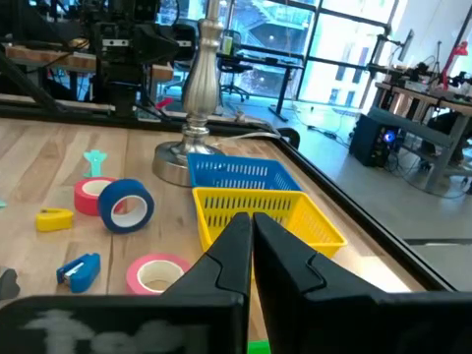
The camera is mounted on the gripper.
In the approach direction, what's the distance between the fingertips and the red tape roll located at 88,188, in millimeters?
Roughly 292mm.
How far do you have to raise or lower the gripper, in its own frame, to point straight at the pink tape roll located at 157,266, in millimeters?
The TCP, moving up or down in the tool frame to center on the pink tape roll located at 157,266, needs to go 135mm down.
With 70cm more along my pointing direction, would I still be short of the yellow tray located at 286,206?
no
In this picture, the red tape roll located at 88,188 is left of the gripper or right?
left
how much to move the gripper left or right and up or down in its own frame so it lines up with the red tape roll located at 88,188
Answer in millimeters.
Aligning the claw with the red tape roll located at 88,188 in the gripper's own frame takes 194mm to the left and 106mm down.
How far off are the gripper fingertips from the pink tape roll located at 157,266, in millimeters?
approx 226mm
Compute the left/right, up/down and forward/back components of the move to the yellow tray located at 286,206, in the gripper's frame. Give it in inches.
In the tool frame, the offset from the fingertips to the yellow tray located at 286,206 is 2.7in to the right, 5.2in down and 11.4in forward.
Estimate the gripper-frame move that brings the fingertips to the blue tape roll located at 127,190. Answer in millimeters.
Move 123mm to the left, 85mm down and 234mm forward.
